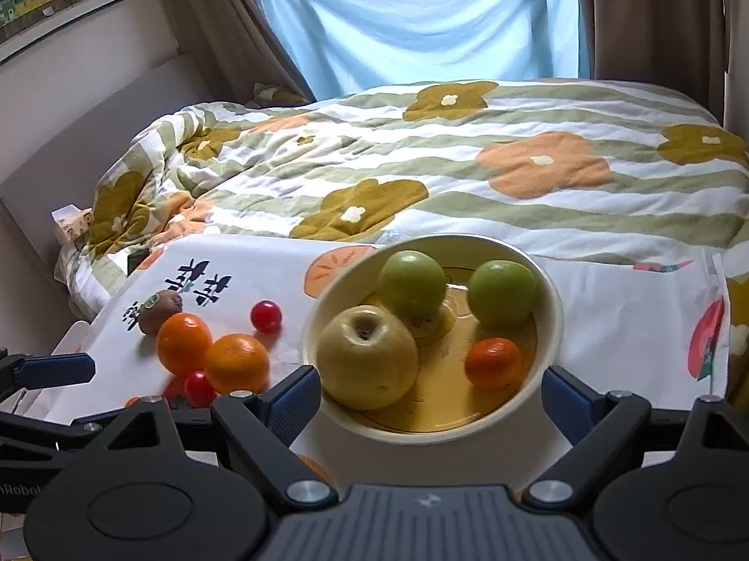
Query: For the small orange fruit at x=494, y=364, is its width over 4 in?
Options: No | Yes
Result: No
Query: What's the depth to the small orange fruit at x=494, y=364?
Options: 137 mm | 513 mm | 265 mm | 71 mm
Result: 265 mm
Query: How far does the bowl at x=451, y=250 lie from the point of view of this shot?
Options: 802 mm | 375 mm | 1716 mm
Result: 375 mm
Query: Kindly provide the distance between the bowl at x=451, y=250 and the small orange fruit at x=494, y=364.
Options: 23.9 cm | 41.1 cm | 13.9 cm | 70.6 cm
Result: 13.9 cm
